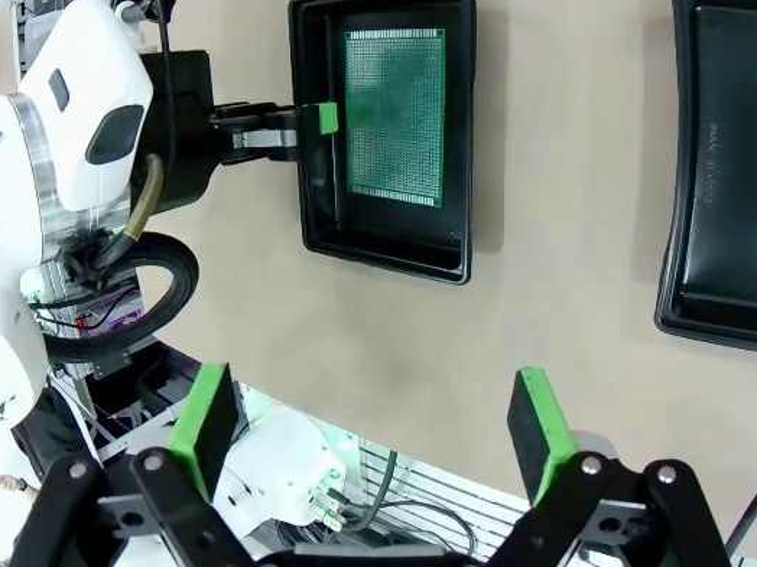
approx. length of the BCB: 5 inches
